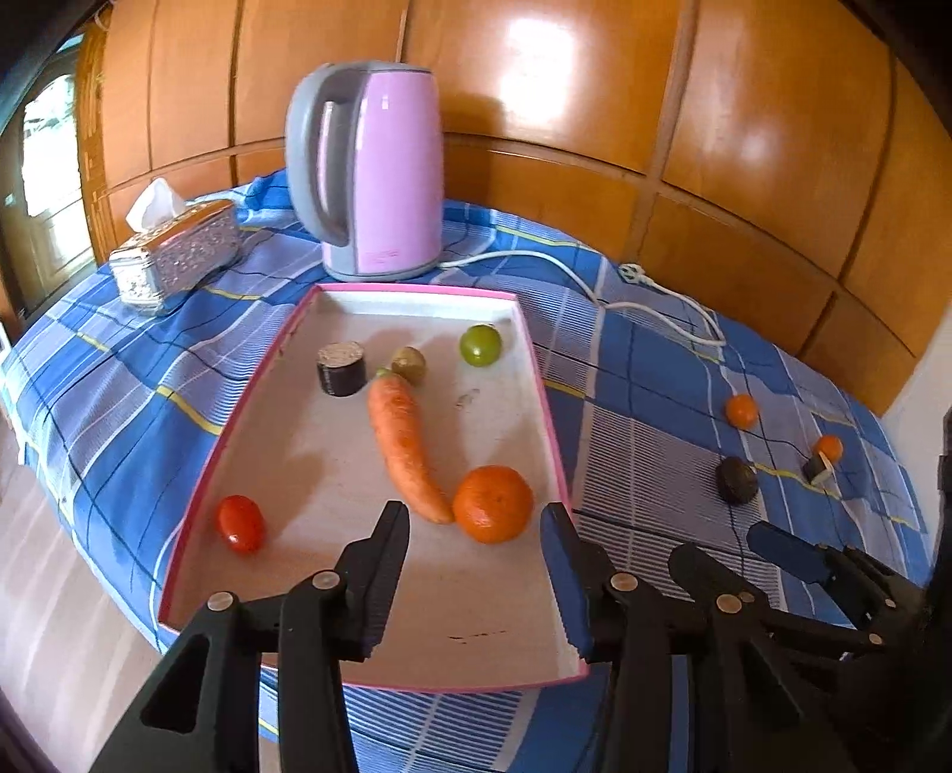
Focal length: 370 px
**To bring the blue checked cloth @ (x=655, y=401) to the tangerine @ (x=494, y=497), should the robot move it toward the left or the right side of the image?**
Left.

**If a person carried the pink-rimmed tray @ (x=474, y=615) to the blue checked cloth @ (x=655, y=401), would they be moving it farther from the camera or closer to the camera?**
Farther.

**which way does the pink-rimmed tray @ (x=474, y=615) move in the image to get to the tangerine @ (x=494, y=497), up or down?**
Up.

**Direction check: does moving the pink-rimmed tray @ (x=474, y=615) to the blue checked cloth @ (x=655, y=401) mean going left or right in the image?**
Right.

